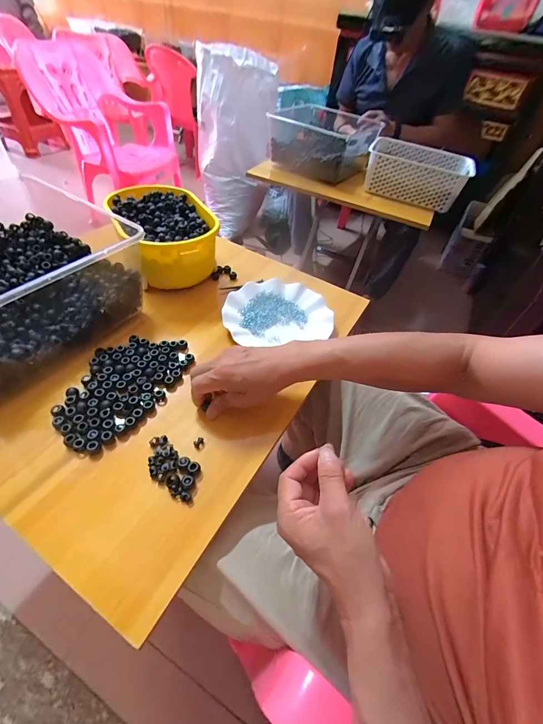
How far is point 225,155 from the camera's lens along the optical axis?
5.221 feet

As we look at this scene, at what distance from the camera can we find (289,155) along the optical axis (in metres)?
1.124

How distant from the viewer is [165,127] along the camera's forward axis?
64.92 inches

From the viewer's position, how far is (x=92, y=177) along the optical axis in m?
1.520

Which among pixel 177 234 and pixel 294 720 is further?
pixel 177 234

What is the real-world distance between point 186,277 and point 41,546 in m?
0.429

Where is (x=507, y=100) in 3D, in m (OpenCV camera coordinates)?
(1.065, -1.183, 1.428)

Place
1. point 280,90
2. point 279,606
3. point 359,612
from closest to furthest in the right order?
1. point 359,612
2. point 279,606
3. point 280,90

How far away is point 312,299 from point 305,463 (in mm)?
347

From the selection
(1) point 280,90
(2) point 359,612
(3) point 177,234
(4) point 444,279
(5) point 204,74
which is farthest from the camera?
(4) point 444,279

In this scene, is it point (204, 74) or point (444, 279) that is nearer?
point (204, 74)

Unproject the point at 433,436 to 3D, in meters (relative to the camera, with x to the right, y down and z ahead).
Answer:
(0.246, 0.113, 0.479)

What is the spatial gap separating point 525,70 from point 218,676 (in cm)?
243.2

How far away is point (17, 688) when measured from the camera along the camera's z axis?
0.583 metres

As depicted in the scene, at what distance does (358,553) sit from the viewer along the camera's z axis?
0.801 feet

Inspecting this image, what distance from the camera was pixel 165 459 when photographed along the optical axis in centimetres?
37.0

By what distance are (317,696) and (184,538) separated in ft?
0.566

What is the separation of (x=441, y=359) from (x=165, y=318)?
1.408 ft

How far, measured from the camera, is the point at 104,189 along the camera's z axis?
1.519 metres

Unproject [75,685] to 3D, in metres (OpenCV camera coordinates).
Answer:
(-0.369, 0.608, 0.594)

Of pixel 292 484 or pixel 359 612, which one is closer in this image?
pixel 359 612

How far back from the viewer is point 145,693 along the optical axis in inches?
23.24
